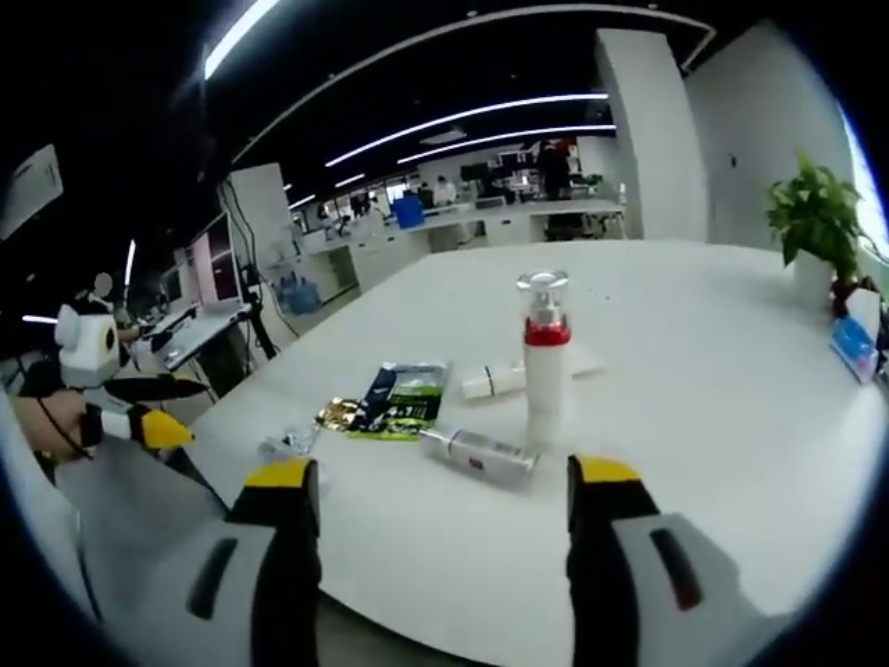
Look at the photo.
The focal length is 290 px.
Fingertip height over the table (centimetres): 13
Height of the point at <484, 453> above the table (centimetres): 3
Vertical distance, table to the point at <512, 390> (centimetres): 0
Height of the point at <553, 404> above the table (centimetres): 6
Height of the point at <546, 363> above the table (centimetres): 10
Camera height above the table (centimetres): 23
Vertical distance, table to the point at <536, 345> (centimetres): 12
